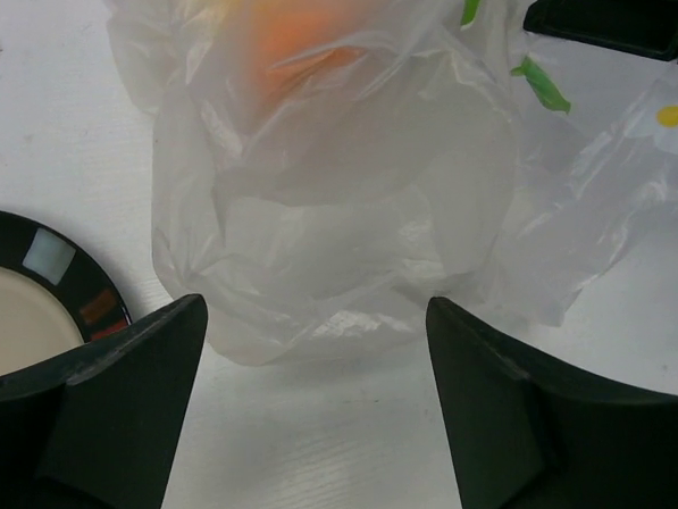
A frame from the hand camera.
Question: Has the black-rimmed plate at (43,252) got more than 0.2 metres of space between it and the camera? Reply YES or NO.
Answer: YES

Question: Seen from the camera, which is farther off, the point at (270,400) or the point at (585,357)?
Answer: point at (585,357)

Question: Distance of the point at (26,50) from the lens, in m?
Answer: 0.304

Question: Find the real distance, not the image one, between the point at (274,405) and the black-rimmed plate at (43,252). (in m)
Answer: 0.167

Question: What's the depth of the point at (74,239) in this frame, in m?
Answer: 0.281

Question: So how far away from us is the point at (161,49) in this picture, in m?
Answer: 0.321

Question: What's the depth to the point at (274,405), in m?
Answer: 0.283

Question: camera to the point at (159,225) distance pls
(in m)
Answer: 0.288

